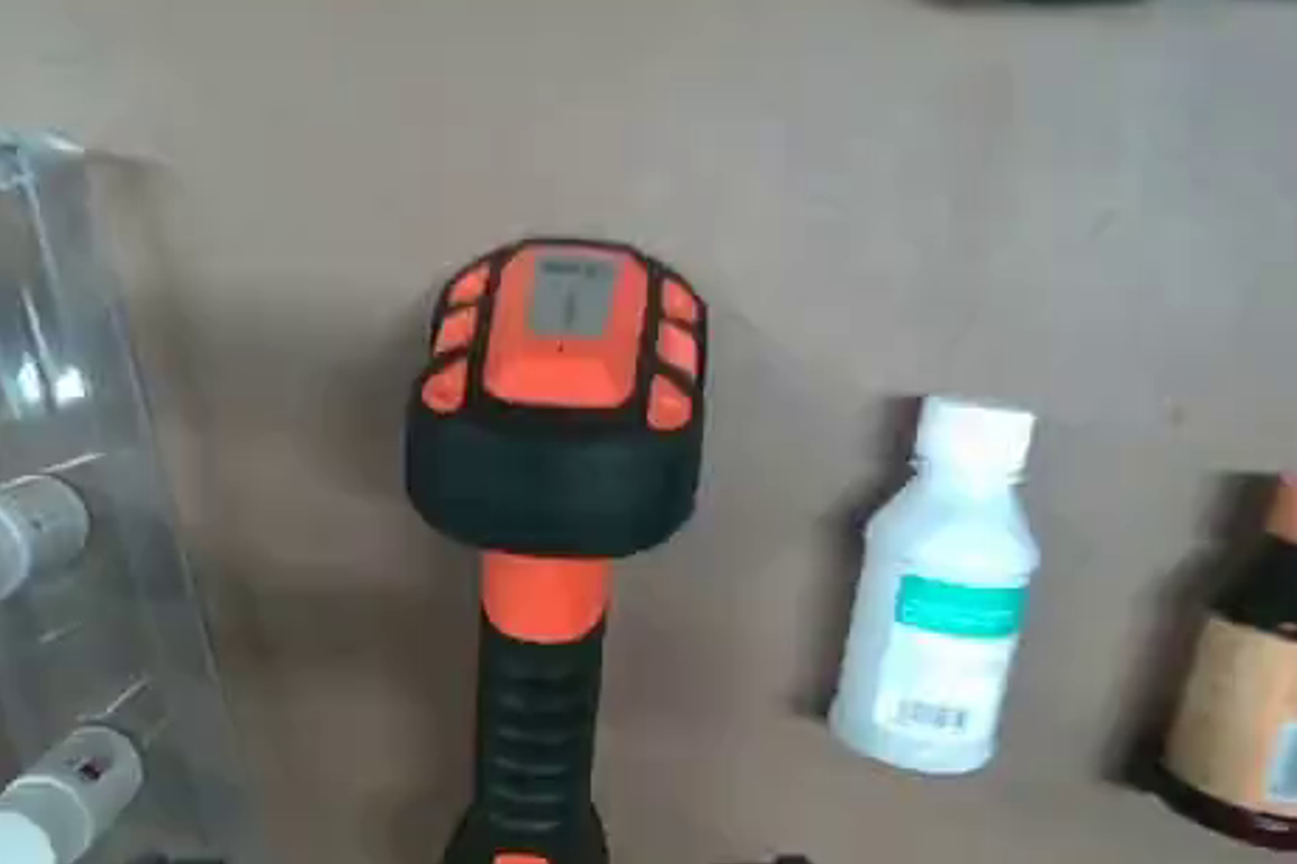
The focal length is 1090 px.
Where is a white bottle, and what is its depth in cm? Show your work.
Pixel: (943, 603)
Opposite edges: (908, 767), (980, 405)
Size in the image = √((980 − 908)² + (767 − 405)²) = 369 px
True size ≈ 9.9 cm
Depth = focal length × true size ÷ size in the image = 1090 × 9.9 ÷ 369 = 29.2 cm
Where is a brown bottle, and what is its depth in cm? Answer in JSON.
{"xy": [1289, 685], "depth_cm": 28.6}
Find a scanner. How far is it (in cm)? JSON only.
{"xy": [552, 395], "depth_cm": 24.1}
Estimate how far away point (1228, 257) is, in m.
0.297
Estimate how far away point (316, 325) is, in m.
0.318
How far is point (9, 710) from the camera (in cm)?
35.4
